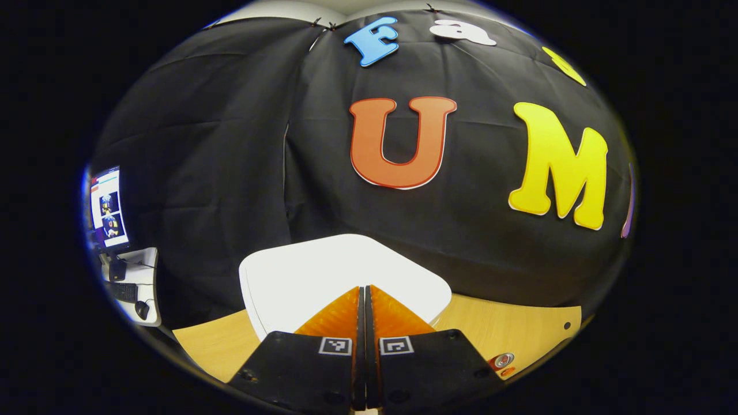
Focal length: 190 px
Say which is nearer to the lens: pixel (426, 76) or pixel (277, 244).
Pixel (426, 76).
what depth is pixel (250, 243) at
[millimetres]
604 millimetres.
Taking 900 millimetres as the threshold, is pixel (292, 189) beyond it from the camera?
No.
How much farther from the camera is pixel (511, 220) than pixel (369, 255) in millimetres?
65 millimetres.
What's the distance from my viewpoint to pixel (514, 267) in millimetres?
332 millimetres.
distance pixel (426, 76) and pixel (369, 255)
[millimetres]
530 millimetres.
